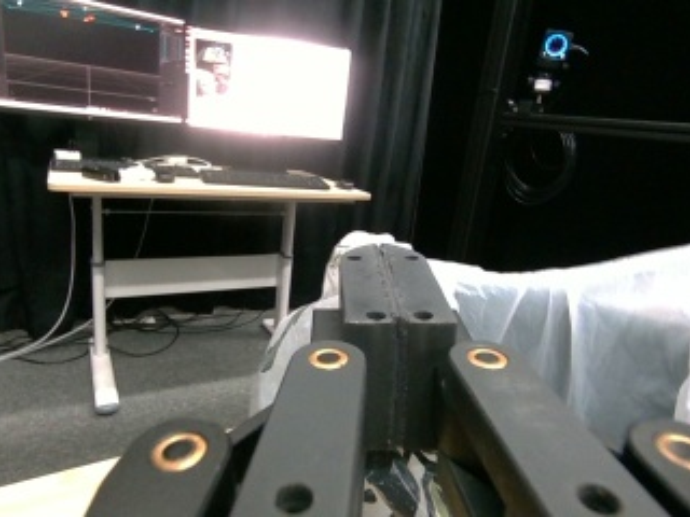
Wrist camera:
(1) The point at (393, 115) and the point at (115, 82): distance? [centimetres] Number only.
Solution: 131.1
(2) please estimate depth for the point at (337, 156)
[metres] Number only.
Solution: 2.186
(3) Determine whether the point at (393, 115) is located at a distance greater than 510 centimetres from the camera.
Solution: no
